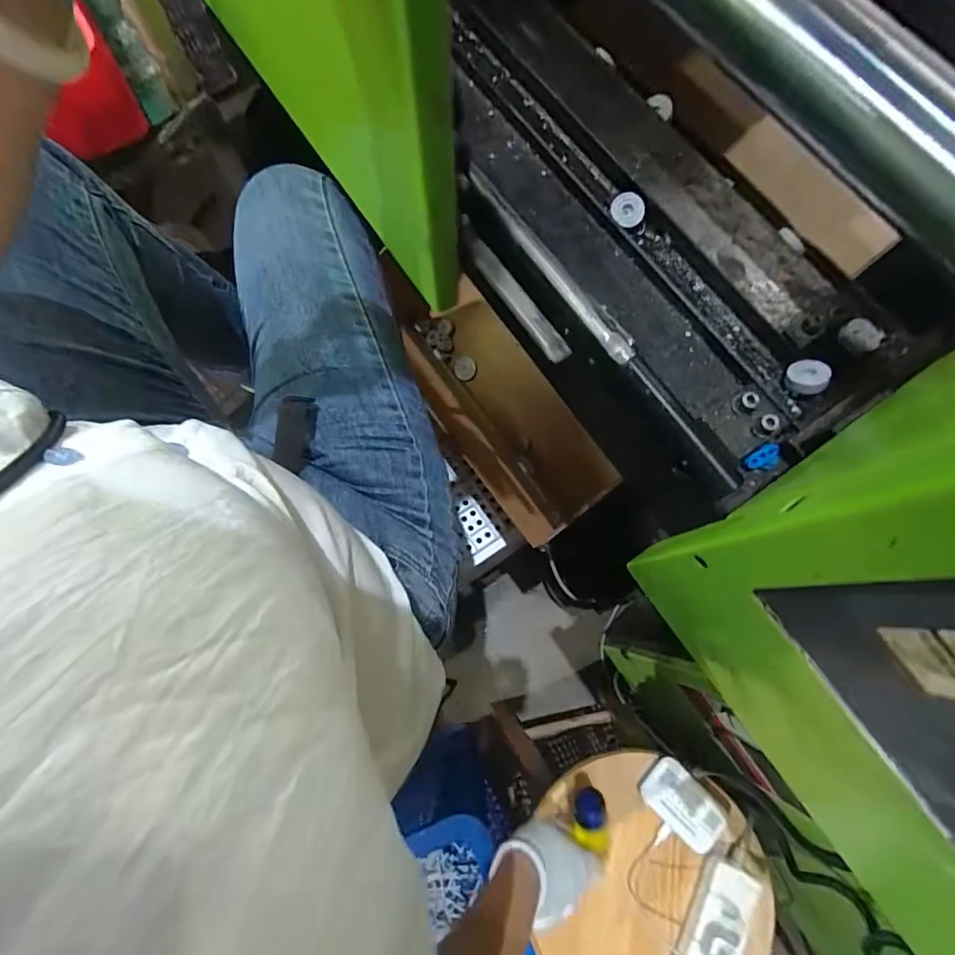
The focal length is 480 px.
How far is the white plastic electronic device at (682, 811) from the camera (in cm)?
57.2
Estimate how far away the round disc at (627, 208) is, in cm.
41.7
